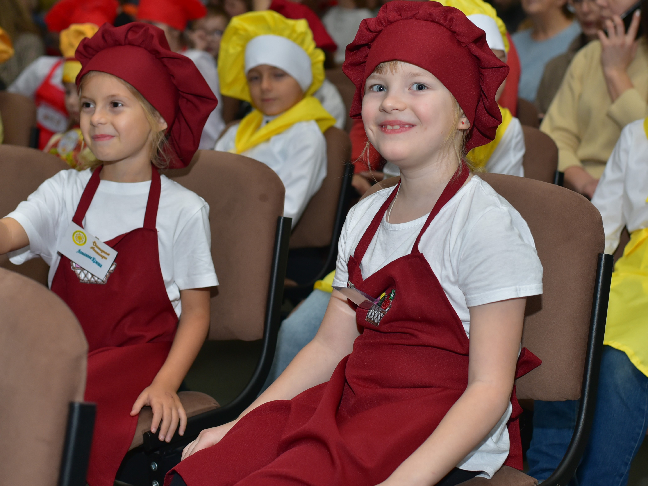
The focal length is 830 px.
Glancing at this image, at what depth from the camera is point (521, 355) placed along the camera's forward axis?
132 cm

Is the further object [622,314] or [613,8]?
[613,8]

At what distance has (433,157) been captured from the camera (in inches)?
53.2

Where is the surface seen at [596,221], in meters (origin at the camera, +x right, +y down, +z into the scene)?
(0.45, -0.04, 1.35)

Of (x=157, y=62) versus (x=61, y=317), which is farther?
(x=157, y=62)

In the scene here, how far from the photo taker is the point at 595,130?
266 centimetres

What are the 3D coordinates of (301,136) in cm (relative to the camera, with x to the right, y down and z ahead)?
(-7, -34, 268)

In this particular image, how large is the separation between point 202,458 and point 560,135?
6.44ft

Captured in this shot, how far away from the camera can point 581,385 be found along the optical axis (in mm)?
1355

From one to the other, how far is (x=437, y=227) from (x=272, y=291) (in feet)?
1.63

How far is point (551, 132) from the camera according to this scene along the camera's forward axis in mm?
2807

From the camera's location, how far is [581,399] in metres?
1.36

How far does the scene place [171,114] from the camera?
174 centimetres

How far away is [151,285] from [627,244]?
1.11 metres

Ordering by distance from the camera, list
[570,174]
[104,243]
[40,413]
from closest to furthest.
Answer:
[40,413], [104,243], [570,174]

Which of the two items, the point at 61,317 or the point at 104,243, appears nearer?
the point at 61,317

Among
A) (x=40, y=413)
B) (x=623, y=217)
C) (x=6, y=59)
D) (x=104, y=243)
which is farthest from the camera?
(x=6, y=59)

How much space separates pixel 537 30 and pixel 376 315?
3.14 metres

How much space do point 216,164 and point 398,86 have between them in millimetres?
640

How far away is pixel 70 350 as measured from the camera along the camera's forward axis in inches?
35.6

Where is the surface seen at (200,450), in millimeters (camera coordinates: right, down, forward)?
(-185, 312, 1266)

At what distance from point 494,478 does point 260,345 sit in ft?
2.05

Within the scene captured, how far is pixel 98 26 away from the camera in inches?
132
